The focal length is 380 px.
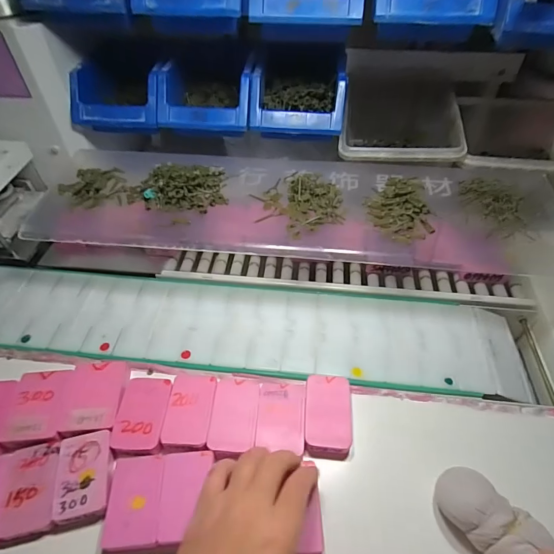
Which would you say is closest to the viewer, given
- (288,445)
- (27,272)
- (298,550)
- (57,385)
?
(298,550)

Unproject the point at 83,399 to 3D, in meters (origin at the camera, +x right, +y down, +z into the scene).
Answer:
(-0.194, 0.123, 0.379)

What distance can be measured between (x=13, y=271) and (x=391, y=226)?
49.3 cm

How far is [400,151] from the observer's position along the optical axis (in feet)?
1.589

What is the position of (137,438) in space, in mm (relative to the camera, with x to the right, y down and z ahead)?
(-131, 152, 356)

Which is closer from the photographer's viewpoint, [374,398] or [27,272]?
[374,398]

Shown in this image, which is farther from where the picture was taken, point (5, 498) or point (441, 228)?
point (441, 228)

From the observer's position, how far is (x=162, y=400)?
38.0cm

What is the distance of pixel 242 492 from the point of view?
0.881 feet

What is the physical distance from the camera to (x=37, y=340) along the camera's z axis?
441mm

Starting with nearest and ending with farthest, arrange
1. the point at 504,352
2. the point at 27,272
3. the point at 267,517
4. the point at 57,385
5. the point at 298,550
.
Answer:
the point at 267,517, the point at 298,550, the point at 57,385, the point at 504,352, the point at 27,272

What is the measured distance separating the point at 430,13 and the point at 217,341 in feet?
1.387

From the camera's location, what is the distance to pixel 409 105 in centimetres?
64.8

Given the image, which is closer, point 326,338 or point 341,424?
point 341,424

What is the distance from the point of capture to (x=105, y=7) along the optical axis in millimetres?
426

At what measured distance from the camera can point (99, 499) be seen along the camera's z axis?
324mm

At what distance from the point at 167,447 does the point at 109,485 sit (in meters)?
0.055

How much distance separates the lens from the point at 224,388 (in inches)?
15.33

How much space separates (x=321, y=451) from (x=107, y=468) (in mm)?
195

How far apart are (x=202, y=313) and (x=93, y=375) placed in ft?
0.437

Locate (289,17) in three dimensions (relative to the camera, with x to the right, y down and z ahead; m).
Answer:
(0.013, -0.284, 0.415)

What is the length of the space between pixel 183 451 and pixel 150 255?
282 mm

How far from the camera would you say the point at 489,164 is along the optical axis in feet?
1.575
